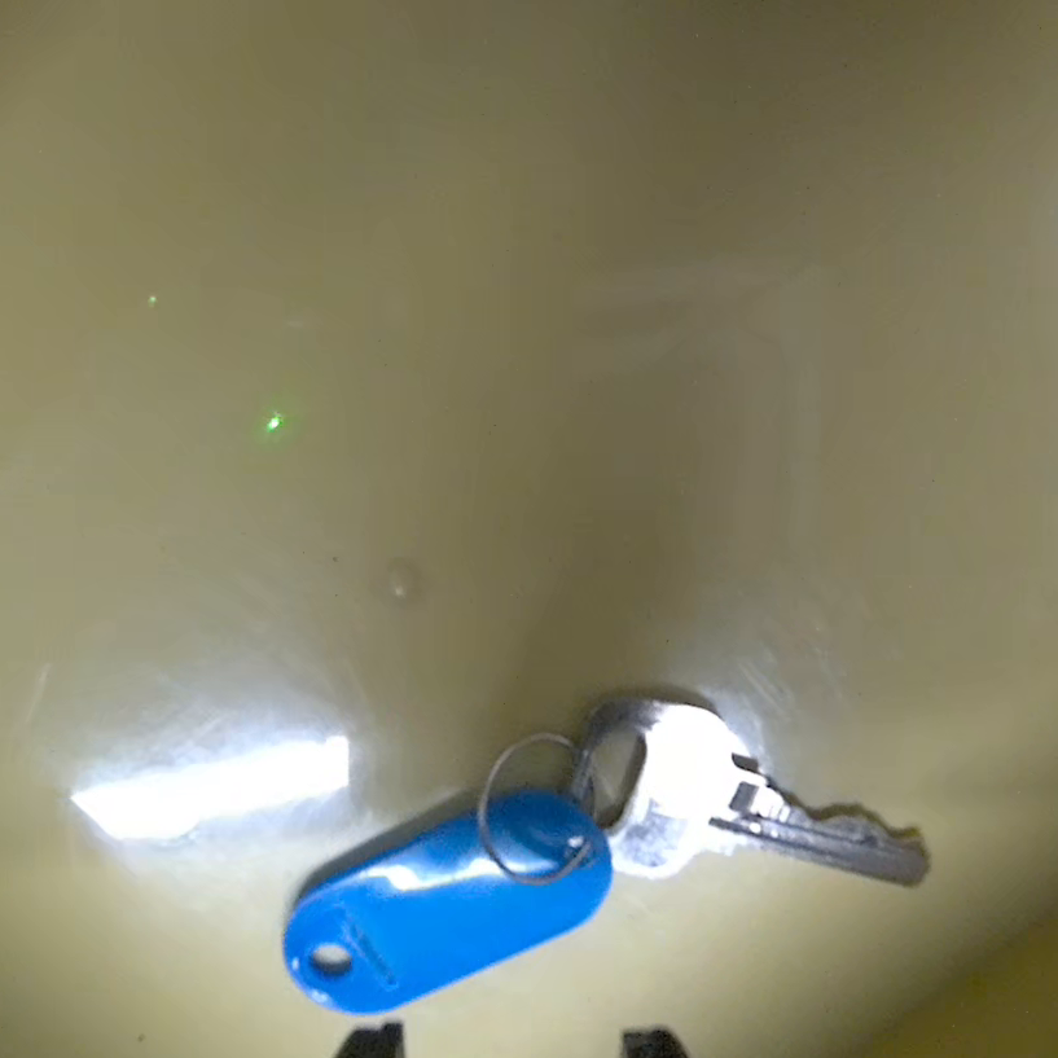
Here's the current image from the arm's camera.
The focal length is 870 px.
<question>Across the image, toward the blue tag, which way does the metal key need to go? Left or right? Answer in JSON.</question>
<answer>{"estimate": "left"}</answer>
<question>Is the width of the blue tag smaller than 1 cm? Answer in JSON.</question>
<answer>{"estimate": false}</answer>
